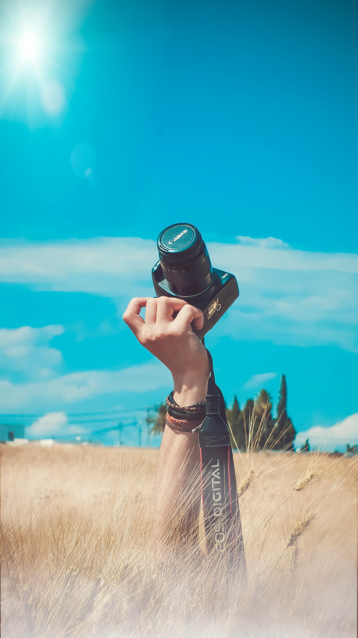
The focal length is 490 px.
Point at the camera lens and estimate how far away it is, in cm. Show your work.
Pixel: (185, 260)
Endpoints: (173, 224), (195, 294)
Apparent size = √((195 - 173)² + (294 - 224)²) = 73 px
Real size ≈ 10.5 cm
Depth = focal length · real size / apparent size = 490 · 10.5 / 73 = 70.5 cm
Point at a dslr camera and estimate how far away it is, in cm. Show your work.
Pixel: (192, 274)
Endpoints: (162, 231), (220, 316)
Apparent size = √((220 - 162)² + (316 - 231)²) = 103 px
Real size ≈ 15.2 cm
Depth = focal length · real size / apparent size = 490 · 15.2 / 103 = 72.3 cm
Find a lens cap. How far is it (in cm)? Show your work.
Pixel: (179, 242)
Endpoints: (158, 248), (201, 236)
Apparent size = √((201 - 158)² + (248 - 236)²) = 45 px
Real size ≈ 6.3 cm
Depth = focal length · real size / apparent size = 490 · 6.3 / 45 = 68.6 cm
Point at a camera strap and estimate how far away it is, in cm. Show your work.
Pixel: (219, 480)
Endpoints: (206, 348), (230, 570)
Apparent size = √((230 - 206)² + (570 - 348)²) = 223 px
Real size ≈ 28.5 cm
Depth = focal length · real size / apparent size = 490 · 28.5 / 223 = 62.6 cm
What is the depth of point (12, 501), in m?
0.768
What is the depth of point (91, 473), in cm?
74.7
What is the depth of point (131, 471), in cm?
74.7
